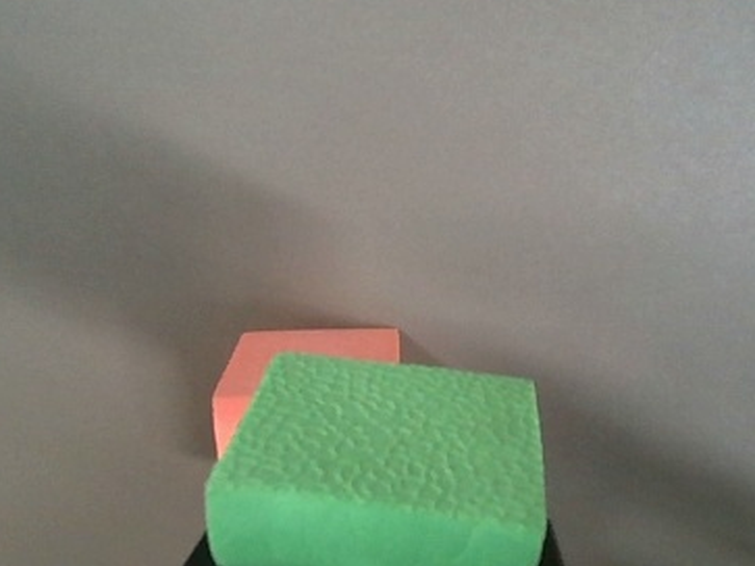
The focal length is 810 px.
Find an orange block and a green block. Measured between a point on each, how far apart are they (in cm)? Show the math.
Orange block: at (244, 363), depth ≈ 28.8 cm
Green block: at (377, 502), depth ≈ 13.6 cm
Gap across the image ≈ 5.8 cm
Depth gap = 28.8 - 13.6 = 15.2 cm
Total distance = √(gap across the image² + depth gap²) = √(5.8² + 15.2²) = 16.3 cm
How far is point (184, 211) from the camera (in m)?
0.303
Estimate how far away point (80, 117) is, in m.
0.291
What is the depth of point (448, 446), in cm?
15.7
